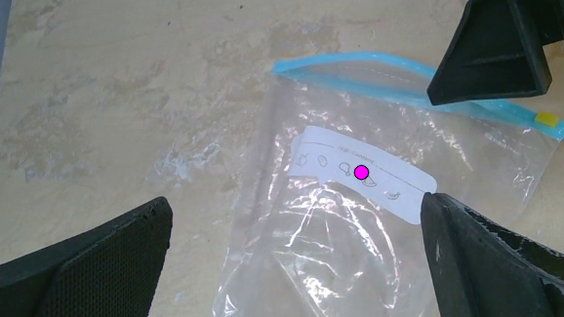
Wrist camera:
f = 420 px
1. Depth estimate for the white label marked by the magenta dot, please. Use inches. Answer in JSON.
{"estimate_in": 14}
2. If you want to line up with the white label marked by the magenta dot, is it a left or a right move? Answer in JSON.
{"estimate": "right"}
